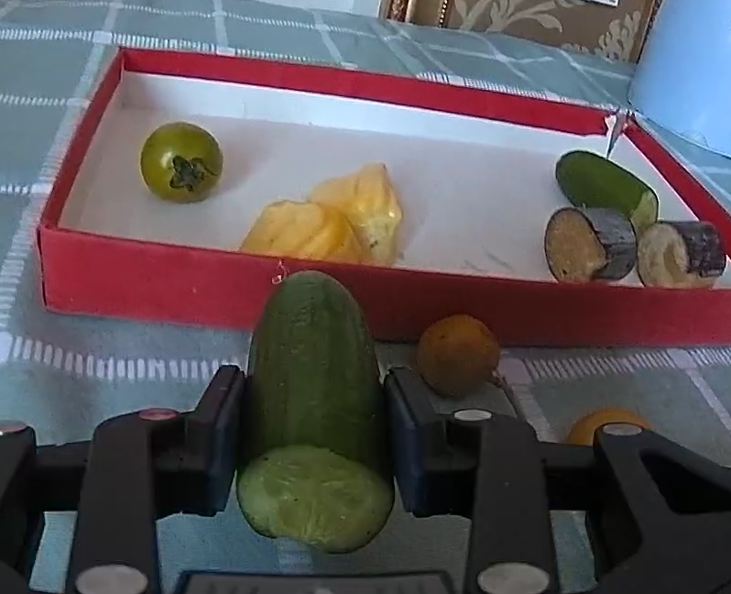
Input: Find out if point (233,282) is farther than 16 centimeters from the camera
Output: yes
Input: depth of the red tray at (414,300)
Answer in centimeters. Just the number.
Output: 22.9
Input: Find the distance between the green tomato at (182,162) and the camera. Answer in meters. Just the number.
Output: 0.262
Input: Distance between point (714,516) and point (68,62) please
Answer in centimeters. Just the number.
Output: 43.3
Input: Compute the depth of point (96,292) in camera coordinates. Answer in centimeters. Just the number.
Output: 21.0
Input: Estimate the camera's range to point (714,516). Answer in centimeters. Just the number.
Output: 7.1
